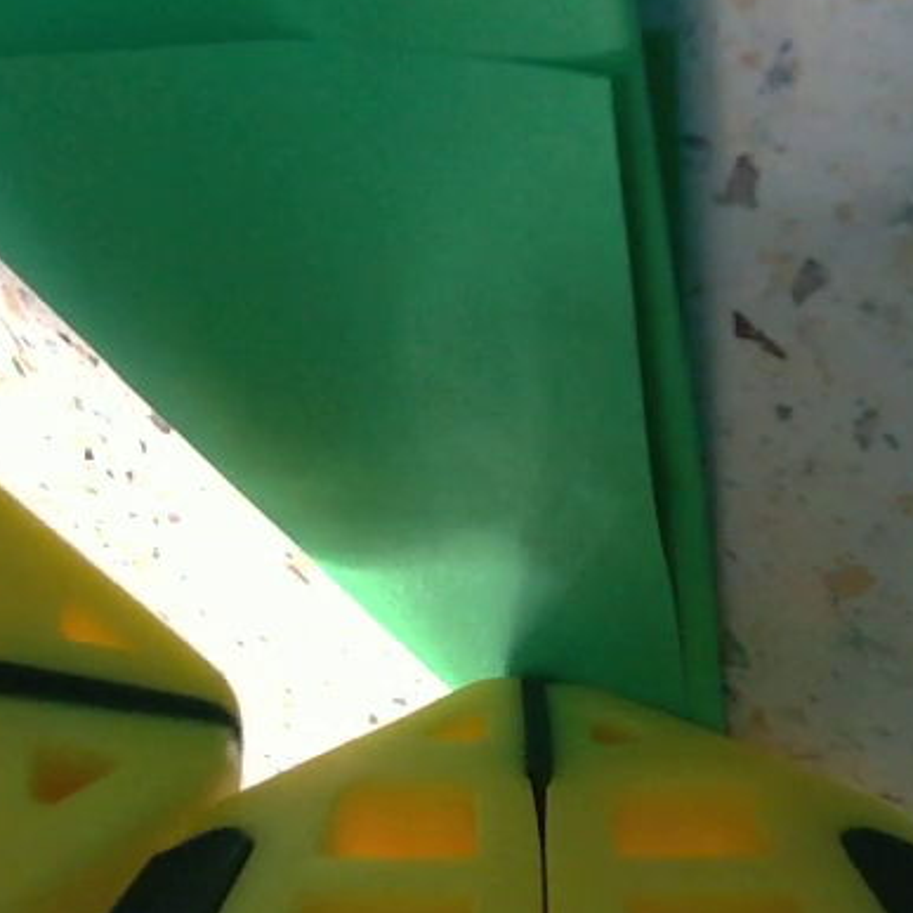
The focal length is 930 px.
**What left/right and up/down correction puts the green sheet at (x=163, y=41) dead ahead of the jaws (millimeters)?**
left: 30, then up: 65

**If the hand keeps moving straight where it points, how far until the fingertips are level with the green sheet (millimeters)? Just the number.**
9

